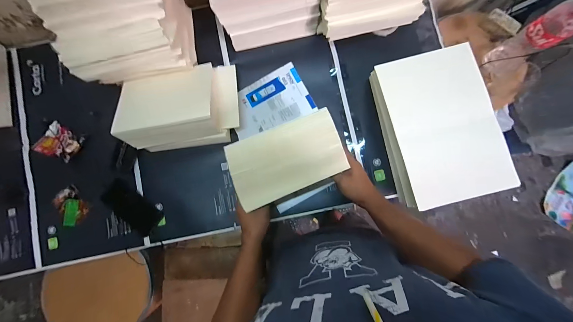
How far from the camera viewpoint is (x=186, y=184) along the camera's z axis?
63.3 centimetres

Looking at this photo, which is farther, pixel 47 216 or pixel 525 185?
pixel 525 185

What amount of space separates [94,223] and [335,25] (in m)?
0.771

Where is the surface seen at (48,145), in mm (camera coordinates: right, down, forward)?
(-604, -40, 614)

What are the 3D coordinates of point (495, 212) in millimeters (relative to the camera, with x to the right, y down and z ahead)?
(1173, 291, 1359)

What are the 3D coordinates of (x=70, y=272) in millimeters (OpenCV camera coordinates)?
(-844, 435, 946)

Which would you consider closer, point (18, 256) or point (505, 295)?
point (505, 295)

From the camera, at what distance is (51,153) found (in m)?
0.612

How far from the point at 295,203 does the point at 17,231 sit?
0.734m

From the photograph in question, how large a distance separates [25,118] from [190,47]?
1.682ft

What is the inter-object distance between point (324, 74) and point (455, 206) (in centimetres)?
120.3

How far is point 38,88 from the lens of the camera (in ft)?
2.170

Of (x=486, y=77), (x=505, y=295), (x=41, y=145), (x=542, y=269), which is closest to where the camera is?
(x=505, y=295)

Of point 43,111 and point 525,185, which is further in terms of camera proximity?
point 525,185

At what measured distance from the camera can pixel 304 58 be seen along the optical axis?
64.6 centimetres

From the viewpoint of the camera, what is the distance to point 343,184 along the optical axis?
1.544ft

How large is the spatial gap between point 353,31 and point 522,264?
64.20 inches

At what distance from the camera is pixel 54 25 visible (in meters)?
0.458

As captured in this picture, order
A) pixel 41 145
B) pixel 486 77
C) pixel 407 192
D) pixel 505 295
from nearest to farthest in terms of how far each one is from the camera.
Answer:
pixel 505 295 → pixel 407 192 → pixel 41 145 → pixel 486 77

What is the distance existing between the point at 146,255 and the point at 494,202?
5.677 ft

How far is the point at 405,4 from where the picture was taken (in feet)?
1.808

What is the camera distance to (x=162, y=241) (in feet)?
2.044

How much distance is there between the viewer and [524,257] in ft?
4.415
